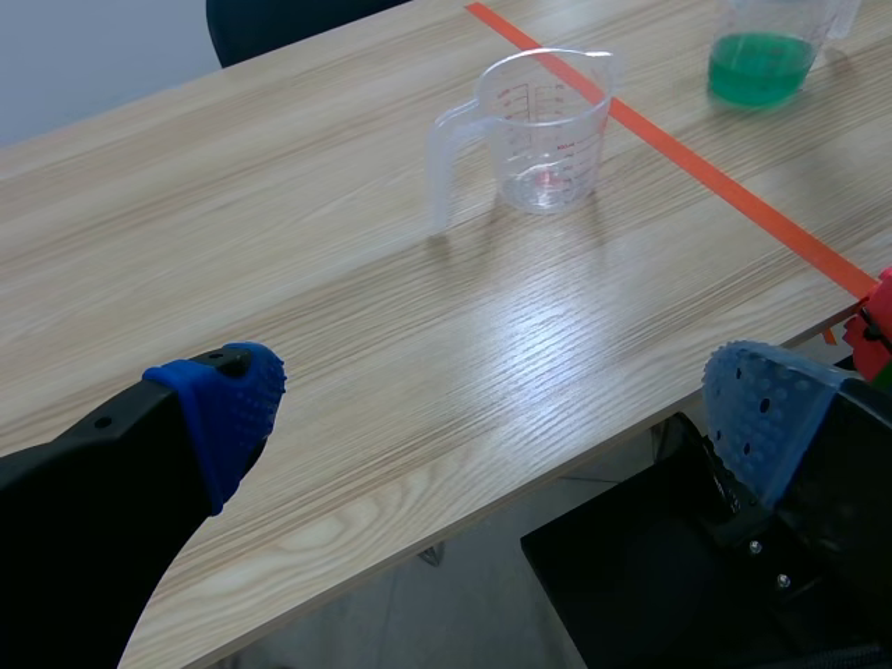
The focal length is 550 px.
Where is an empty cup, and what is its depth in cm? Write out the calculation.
Pixel: (540, 130)
Opposite edges: (428, 137), (604, 137)
Size in pixels = 604 - 428 = 176 px
Actual size ≈ 11.6 cm
Distance from the camera = focal length × actual size / size in pixels = 550 × 11.6 / 176 = 36.2 cm
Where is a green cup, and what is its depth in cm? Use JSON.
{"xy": [761, 55], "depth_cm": 41.7}
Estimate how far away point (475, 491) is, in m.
0.291
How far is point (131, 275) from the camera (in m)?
0.429
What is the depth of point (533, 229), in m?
0.400
